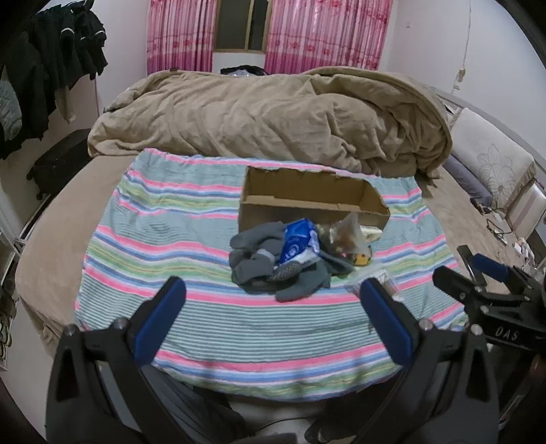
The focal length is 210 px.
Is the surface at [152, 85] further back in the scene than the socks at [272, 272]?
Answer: Yes
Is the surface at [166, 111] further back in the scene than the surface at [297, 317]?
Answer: Yes
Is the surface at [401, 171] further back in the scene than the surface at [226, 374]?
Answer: Yes
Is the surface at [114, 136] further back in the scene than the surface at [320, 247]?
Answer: Yes
